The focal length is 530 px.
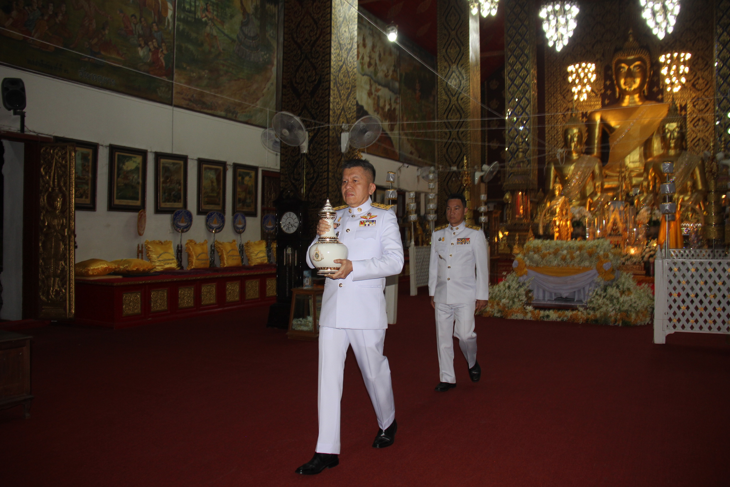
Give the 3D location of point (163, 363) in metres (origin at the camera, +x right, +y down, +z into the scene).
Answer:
(-2.15, 1.27, 5.66)

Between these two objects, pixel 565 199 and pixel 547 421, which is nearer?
pixel 547 421

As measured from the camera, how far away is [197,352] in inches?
246

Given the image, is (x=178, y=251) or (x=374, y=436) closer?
(x=374, y=436)

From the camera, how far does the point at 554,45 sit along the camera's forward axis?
676 inches

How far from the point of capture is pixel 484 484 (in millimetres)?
2756

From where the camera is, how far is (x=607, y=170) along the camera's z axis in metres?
17.4

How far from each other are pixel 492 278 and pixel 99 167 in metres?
8.54

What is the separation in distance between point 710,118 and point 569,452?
1684 centimetres

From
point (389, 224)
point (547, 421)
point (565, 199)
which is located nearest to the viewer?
point (389, 224)

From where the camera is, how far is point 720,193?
1158 centimetres

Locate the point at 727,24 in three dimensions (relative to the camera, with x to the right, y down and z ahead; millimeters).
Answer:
(8573, -5183, 12562)

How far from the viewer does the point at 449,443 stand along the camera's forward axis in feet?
11.0

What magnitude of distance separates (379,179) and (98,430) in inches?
609

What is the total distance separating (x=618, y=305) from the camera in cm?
846

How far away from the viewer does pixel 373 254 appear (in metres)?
3.08

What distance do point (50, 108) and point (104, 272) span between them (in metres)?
2.73

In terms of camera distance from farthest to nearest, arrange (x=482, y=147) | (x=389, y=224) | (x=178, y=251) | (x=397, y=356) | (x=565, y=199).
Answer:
(x=482, y=147) → (x=565, y=199) → (x=178, y=251) → (x=397, y=356) → (x=389, y=224)

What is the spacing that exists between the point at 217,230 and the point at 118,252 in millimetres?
2324

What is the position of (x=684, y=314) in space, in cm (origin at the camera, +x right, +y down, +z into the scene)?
(429, 96, 712)

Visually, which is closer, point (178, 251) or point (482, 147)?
point (178, 251)

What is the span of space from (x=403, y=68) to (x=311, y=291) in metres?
14.9

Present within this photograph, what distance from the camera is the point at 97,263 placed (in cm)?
848
